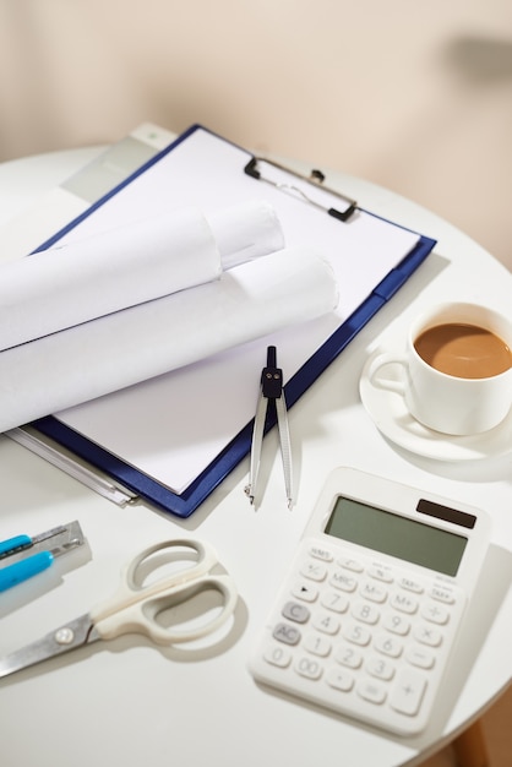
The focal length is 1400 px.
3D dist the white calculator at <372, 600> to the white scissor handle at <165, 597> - 4.2 inches
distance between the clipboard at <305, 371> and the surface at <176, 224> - 4.5 inches
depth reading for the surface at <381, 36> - 43.2 inches
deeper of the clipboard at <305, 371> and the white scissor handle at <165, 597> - the clipboard
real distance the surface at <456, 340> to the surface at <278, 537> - 6.1 inches
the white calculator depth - 28.0 inches
